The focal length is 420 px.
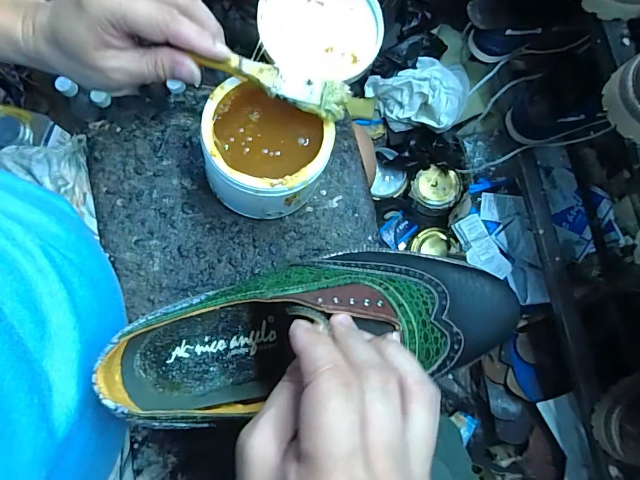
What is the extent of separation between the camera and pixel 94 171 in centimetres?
38.2

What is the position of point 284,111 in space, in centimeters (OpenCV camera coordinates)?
(-3.1, -11.1, 36.0)

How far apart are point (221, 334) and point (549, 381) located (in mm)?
616

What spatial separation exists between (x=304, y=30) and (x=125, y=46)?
15.3 cm

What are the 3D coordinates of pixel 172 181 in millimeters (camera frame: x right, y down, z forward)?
(-138, -55, 393)

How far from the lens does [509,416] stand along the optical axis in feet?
2.361

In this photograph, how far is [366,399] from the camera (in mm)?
171

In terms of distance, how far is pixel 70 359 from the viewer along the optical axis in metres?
0.262

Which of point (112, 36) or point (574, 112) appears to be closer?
point (112, 36)

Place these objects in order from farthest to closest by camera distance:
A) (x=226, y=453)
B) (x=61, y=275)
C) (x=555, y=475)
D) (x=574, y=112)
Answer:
(x=555, y=475)
(x=574, y=112)
(x=226, y=453)
(x=61, y=275)

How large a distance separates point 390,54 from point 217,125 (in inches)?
20.40

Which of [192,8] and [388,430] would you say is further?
[192,8]

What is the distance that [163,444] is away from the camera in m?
0.337

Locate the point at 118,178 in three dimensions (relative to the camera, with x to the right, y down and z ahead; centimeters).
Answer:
(-18.4, -5.6, 38.3)

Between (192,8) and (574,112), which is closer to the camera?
(192,8)

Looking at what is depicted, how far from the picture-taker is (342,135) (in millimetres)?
440

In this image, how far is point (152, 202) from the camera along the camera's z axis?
38.3 centimetres

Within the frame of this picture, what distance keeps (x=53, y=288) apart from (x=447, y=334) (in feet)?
0.855

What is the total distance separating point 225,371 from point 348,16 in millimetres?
316

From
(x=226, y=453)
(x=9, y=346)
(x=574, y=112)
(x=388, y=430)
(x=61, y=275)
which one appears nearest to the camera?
(x=388, y=430)

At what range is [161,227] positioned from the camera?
0.379m

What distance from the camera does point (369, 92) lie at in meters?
0.780

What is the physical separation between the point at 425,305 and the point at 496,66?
1.779 feet
